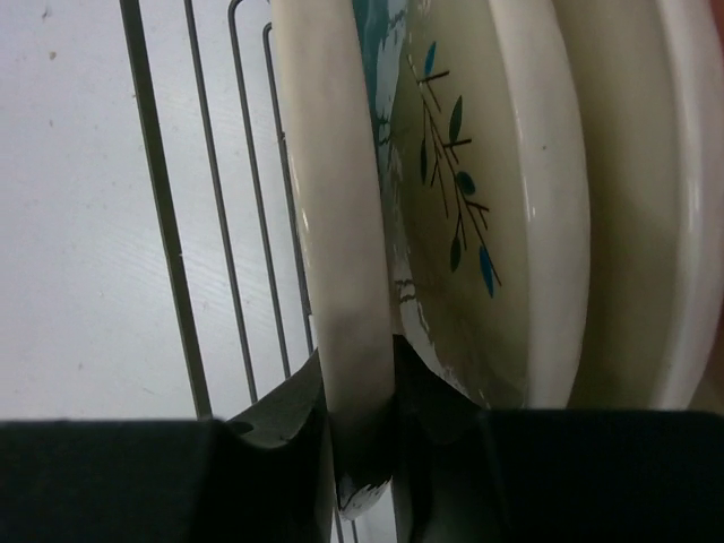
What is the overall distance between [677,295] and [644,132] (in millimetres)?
30

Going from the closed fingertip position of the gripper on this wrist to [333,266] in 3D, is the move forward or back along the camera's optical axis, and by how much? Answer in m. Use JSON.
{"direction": "back", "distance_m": 0.064}

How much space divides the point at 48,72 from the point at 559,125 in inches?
14.62

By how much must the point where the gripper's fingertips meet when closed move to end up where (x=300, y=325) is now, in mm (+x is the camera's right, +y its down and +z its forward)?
(-44, 11, 157)

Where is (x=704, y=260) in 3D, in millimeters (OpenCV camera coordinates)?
(55, -2, 72)

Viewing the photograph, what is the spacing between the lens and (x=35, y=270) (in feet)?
1.14

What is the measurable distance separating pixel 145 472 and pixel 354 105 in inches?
2.74

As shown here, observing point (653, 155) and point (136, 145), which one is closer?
point (653, 155)

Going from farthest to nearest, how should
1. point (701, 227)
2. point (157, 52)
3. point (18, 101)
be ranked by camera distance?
point (18, 101)
point (157, 52)
point (701, 227)

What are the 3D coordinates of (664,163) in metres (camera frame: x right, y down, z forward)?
(0.050, -0.019, 0.074)

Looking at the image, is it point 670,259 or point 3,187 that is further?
point 3,187

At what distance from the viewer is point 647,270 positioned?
0.275 ft

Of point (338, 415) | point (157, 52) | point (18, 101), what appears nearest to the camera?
point (338, 415)

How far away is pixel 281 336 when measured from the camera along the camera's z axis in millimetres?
311

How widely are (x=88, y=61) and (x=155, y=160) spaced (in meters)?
0.18

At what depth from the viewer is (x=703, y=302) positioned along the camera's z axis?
0.07 meters

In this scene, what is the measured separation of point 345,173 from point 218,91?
0.25 metres

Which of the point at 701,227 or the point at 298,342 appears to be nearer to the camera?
the point at 701,227

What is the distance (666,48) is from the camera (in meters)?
0.07

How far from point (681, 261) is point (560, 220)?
0.076ft

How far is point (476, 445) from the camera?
41 mm

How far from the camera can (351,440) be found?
96 mm

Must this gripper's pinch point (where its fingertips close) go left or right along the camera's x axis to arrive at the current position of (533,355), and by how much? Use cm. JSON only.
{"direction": "right", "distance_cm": 3.9}

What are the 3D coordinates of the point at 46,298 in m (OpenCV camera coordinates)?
(-0.254, 0.019, 0.348)

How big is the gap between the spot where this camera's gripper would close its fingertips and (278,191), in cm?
17.5

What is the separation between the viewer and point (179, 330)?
0.32 meters

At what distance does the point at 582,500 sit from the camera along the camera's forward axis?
3.0 centimetres
